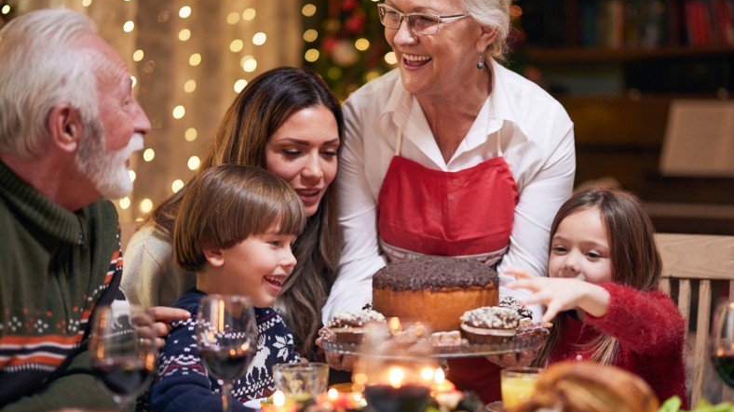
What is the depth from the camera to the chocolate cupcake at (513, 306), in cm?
235.5
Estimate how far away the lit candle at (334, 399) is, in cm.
169.3
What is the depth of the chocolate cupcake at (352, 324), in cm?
214.1
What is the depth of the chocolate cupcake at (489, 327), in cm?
212.7
